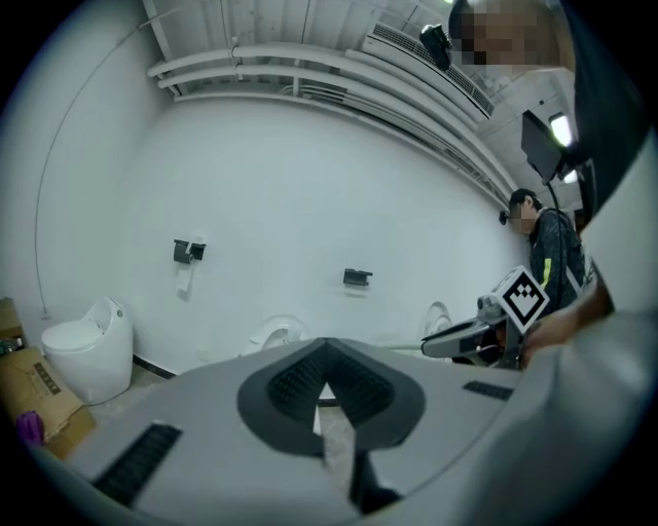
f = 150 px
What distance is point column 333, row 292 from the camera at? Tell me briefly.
The depth of point column 333, row 292 is 41.3 inches.
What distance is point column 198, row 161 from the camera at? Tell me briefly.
The depth of point column 198, row 161 is 34.0 inches.
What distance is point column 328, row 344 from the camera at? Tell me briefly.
The depth of point column 328, row 344 is 4.0 inches.
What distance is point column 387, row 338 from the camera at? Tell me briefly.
The depth of point column 387, row 338 is 44.1 inches.
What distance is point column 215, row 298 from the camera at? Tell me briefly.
The depth of point column 215, row 298 is 34.1 inches.
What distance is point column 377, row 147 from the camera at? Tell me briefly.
The depth of point column 377, row 147 is 48.7 inches.
